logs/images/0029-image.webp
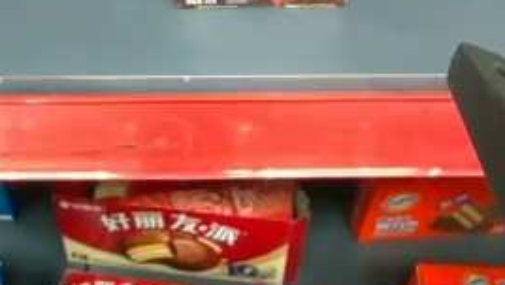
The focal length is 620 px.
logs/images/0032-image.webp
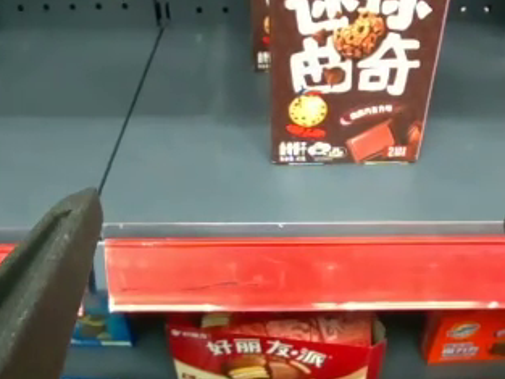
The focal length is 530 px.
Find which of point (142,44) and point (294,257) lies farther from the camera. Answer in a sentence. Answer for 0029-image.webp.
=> Of point (142,44) and point (294,257), the camera is farther from point (294,257).
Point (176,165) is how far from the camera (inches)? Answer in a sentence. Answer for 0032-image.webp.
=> Point (176,165) lies at roughly 13.2 in from the camera.
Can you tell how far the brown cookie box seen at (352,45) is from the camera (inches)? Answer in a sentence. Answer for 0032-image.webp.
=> The distance between the lens and the brown cookie box seen at (352,45) is 11.0 in.
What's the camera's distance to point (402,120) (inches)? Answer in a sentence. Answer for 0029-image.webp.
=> In camera coordinates, point (402,120) has a depth of 11.8 in.
